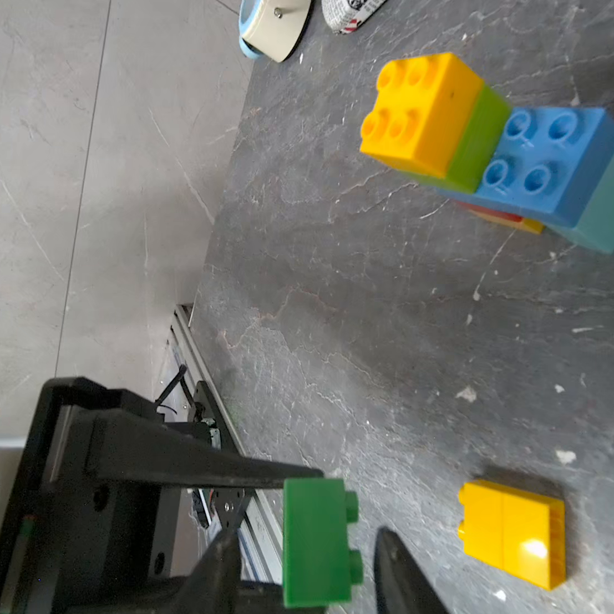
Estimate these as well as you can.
If the image were flipped only top to bottom, which side of the yellow brick seen at (413, 128) would the small green square brick seen at (320, 567) be on, right or left?

left

To tow the yellow brick seen at (413, 128) farther from the small green square brick seen at (320, 567), which way should the robot drag it, left or right?

right

